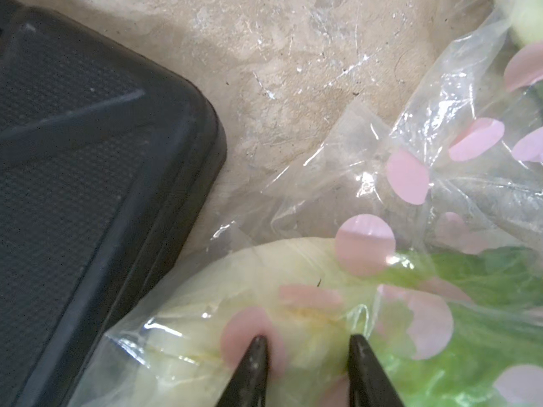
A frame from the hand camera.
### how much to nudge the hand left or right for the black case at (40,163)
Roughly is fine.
9 cm to the left.

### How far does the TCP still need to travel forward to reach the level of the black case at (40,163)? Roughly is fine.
~2 cm.

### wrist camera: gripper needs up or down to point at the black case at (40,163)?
Up.

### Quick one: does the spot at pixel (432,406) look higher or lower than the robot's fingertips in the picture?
Lower.

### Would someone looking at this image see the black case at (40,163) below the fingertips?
No.

